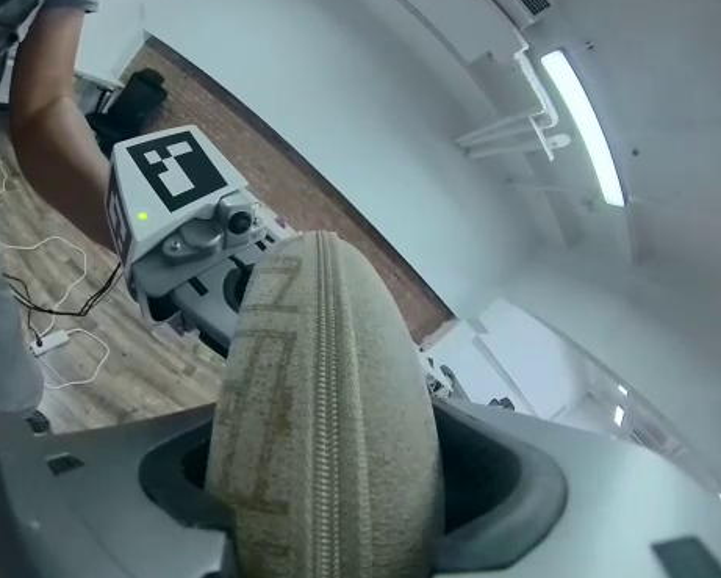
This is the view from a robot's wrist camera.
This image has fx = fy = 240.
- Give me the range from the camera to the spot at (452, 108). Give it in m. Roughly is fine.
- About 2.51 metres from the camera.
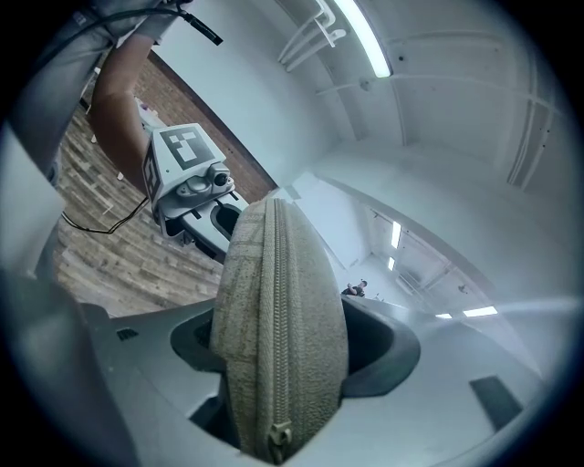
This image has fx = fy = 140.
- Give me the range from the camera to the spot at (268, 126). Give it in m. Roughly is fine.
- About 2.33 metres from the camera.
